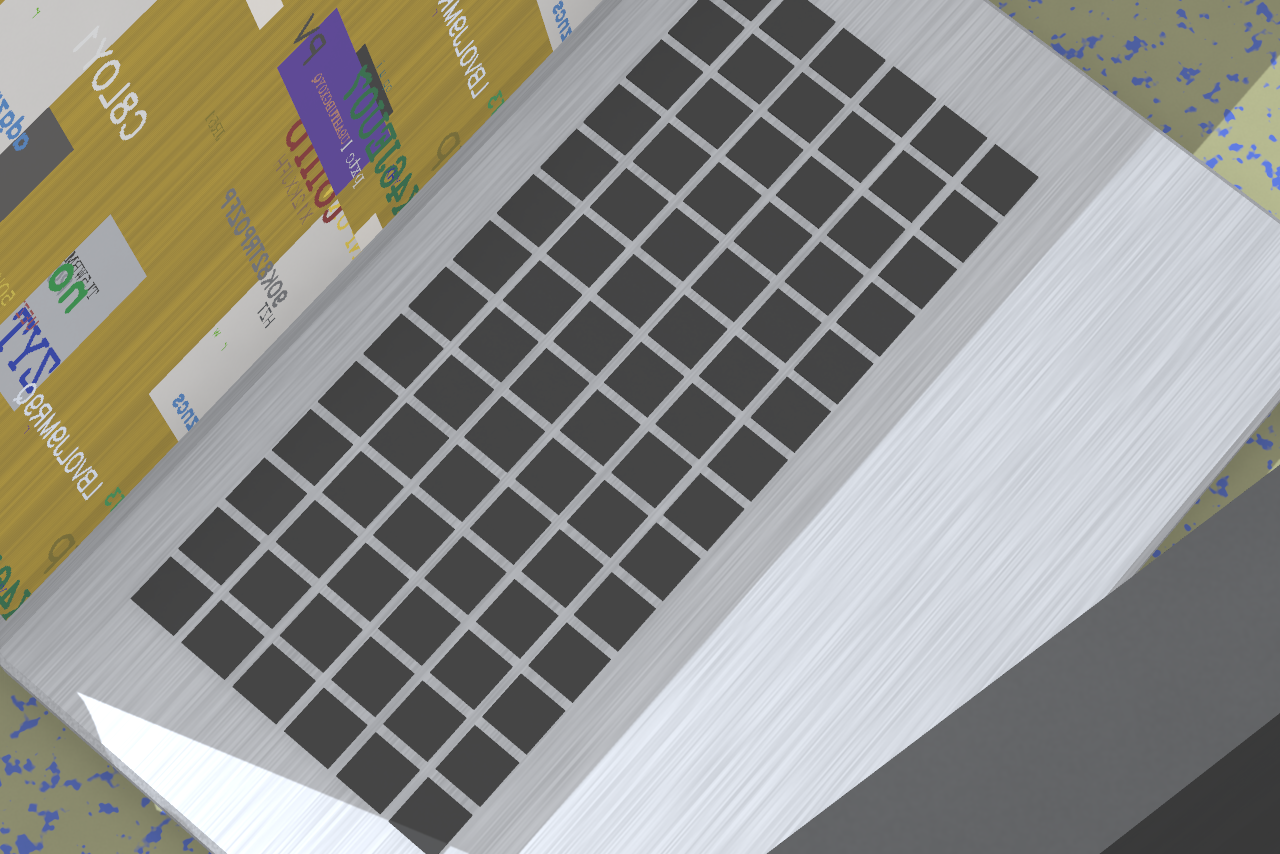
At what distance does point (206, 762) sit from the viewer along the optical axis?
33.21 inches

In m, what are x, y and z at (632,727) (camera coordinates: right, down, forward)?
(-0.002, 0.082, 0.849)

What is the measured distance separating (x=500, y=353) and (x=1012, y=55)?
17.6 centimetres

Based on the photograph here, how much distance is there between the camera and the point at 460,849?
32.96 inches

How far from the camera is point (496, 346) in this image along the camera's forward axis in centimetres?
88.4

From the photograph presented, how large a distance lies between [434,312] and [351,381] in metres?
0.031

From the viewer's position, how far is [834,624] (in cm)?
86.0

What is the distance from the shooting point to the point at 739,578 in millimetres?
863

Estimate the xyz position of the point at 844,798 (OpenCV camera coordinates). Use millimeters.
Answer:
(20, 37, 312)

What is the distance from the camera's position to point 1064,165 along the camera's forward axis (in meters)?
0.906

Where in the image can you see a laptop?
[580, 399]

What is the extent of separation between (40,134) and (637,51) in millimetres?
227

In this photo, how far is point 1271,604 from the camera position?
32.0 cm

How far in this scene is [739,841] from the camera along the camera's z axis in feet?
2.753

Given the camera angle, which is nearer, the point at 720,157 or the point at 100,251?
the point at 100,251

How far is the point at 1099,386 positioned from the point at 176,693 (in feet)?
0.891

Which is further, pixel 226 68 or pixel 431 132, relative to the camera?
pixel 431 132

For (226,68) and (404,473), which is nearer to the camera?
(226,68)
